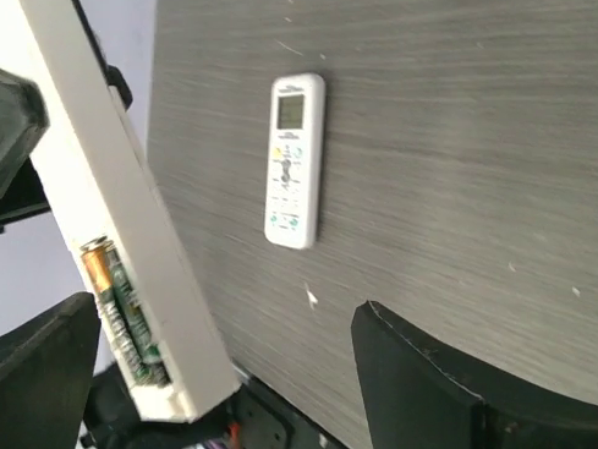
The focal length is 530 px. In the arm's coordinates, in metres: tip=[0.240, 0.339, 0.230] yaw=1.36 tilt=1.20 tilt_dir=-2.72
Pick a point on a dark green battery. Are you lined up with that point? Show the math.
Dark green battery: pixel (130, 304)
Going straight down, the gripper lands at: (576, 274)
Error right in the image ≈ -0.014 m
Error up in the image ≈ 0.001 m
Image right, in the arm's axes = (cos(yaw), sin(yaw)) = (cos(1.36), sin(1.36)) = (0.209, 0.978)
Image up, in the arm's axes = (-sin(yaw), cos(yaw)) = (-0.978, 0.209)
Move = error right × image right + error up × image up = -0.014 × (0.209, 0.978) + 0.001 × (-0.978, 0.209) = (-0.004, -0.013) m
Goal = tip + move = (0.240, 0.339) + (-0.004, -0.013) = (0.236, 0.326) m
Distance to move = √((-0.004)² + (-0.013)²) = 0.014 m
Lined up (within 0.02 m)? 0.014 < 0.02, so yes
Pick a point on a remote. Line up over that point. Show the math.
Remote: pixel (299, 89)
Going straight down, the gripper lands at: (576, 274)
Error right in the image ≈ -0.182 m
Error up in the image ≈ 0.127 m
Image right, in the arm's axes = (cos(yaw), sin(yaw)) = (cos(1.36), sin(1.36)) = (0.209, 0.978)
Image up, in the arm's axes = (-sin(yaw), cos(yaw)) = (-0.978, 0.209)
Move = error right × image right + error up × image up = -0.182 × (0.209, 0.978) + 0.127 × (-0.978, 0.209) = (-0.162, -0.151) m
Goal = tip + move = (0.240, 0.339) + (-0.162, -0.151) = (0.078, 0.188) m
Distance to move = √((-0.162)² + (-0.151)²) = 0.221 m
Lined up before the move (within 0.02 m)? 0.221 ≥ 0.02, so no
